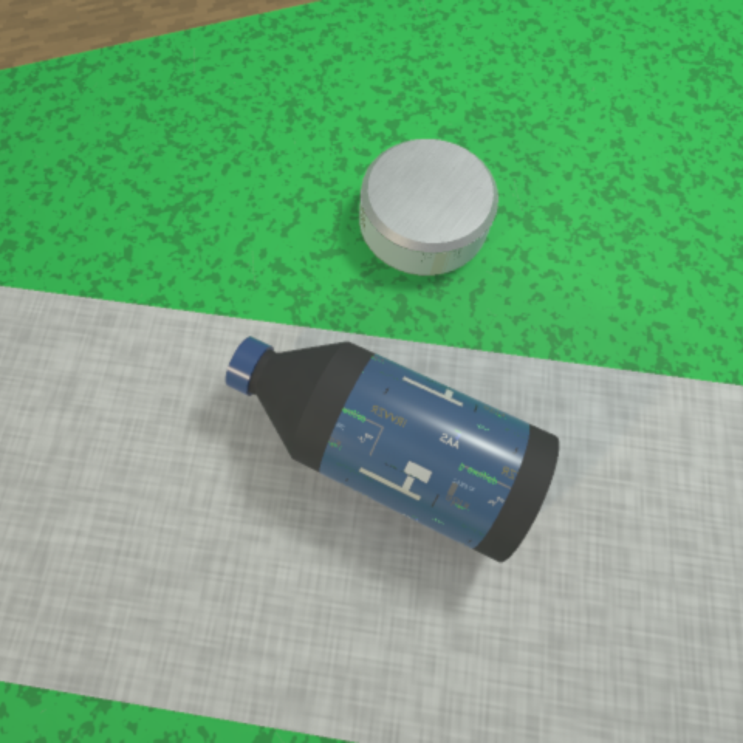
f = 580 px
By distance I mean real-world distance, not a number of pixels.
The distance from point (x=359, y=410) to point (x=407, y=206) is 147 mm.
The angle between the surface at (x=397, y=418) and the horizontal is 3 deg.
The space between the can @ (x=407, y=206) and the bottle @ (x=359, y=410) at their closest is 74 mm.
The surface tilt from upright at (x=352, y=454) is 45 deg.
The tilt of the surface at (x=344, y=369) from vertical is 73 deg.
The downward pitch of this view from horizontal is 69 deg.
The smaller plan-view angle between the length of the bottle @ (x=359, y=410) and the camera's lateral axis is 25 deg.
